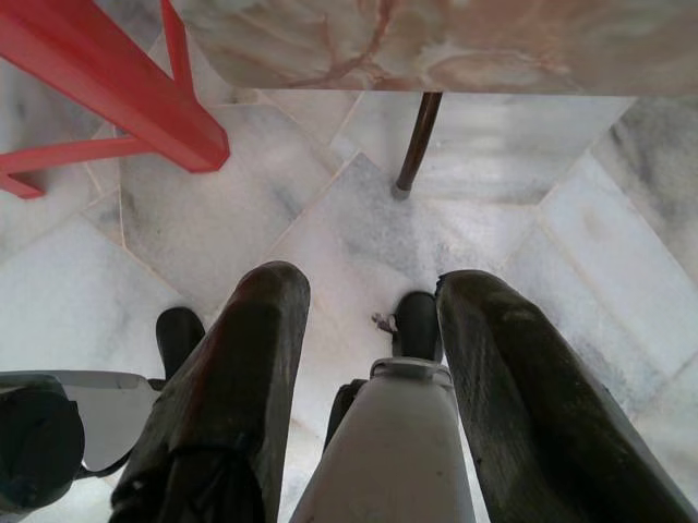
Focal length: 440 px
Which is closer to where the photo was taken from, the spot at pixel (155,166) or the dark thin leg seen at (416,142)?
Options: the spot at pixel (155,166) | the dark thin leg seen at (416,142)
the dark thin leg seen at (416,142)
Looking at this photo, what's the depth of the spot at pixel (493,137)?
Options: 66 cm | 39 cm
66 cm
How far is the spot at pixel (493,137) to the dark thin leg seen at (416,142)?
Options: 18 cm | 33 cm | 60 cm
18 cm
How far away from the viewer does the spot at pixel (32,73) sit?
Options: 54 cm | 37 cm
37 cm
The spot at pixel (664,173) — depth?
Options: 65 cm | 103 cm
65 cm
